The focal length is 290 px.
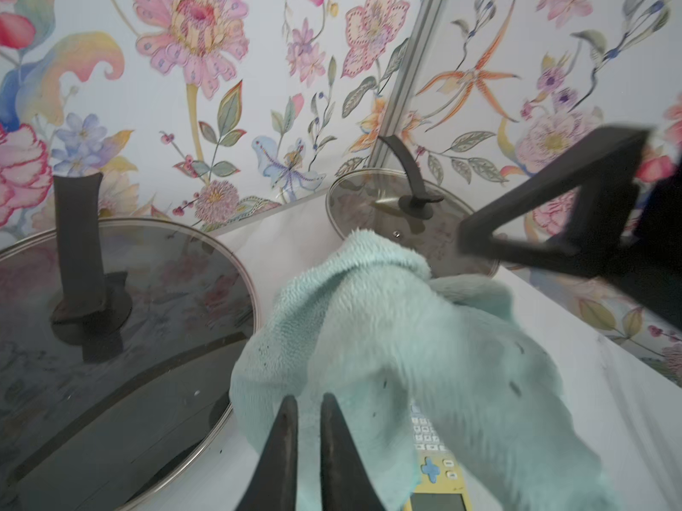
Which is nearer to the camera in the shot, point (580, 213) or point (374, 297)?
point (374, 297)

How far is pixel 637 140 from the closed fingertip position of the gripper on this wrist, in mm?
153

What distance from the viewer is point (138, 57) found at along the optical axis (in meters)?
0.311

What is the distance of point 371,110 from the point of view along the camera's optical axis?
693 mm

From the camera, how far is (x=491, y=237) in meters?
0.131

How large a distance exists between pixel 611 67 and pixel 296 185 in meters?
0.570

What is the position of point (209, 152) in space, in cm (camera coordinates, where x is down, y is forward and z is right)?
(-16.1, 45.0, -21.8)

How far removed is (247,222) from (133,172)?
8.27 inches

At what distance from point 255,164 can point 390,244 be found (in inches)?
18.65

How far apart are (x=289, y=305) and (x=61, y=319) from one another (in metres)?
0.196

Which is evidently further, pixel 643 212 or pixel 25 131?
pixel 25 131

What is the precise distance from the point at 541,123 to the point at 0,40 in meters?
0.769

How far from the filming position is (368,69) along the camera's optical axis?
23.90 inches

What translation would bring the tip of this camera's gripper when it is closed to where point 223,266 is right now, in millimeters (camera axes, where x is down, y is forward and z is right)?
(-36, 258, -141)

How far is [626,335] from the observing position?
0.614m

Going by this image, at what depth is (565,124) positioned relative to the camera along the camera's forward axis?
21.86 inches

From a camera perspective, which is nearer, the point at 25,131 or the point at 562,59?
the point at 25,131

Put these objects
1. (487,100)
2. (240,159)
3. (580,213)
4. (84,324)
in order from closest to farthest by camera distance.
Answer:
(580,213) < (84,324) < (240,159) < (487,100)

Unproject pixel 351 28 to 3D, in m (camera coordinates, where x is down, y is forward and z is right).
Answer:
(-0.385, 0.514, 0.016)

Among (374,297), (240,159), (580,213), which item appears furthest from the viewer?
(240,159)

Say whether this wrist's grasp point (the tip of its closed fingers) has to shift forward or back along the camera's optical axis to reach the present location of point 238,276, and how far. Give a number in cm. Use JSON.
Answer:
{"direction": "forward", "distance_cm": 24.8}

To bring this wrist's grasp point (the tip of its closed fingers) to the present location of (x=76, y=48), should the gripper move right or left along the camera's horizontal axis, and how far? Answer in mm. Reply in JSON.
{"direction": "left", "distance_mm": 267}

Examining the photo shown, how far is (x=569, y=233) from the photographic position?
14.6 cm

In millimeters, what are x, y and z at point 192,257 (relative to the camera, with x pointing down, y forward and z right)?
(2, 361, -198)

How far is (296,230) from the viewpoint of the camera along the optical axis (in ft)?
1.846

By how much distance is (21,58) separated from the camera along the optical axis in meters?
0.242

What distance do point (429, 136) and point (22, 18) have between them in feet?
2.310
